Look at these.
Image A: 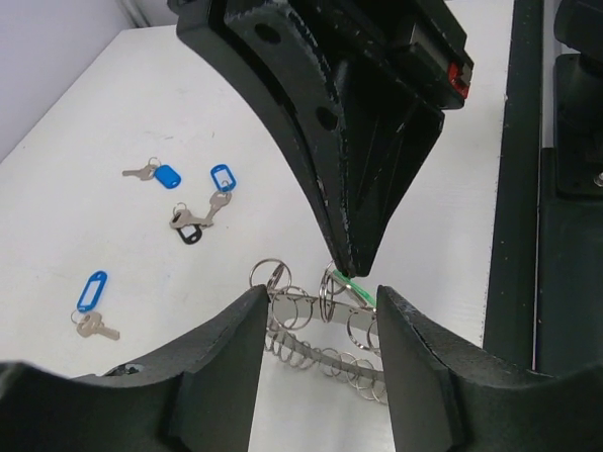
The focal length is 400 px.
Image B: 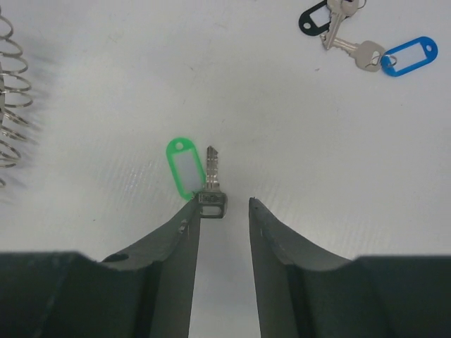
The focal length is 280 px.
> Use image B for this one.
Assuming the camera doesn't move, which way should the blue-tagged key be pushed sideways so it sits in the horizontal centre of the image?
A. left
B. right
A
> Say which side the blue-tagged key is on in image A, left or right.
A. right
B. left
B
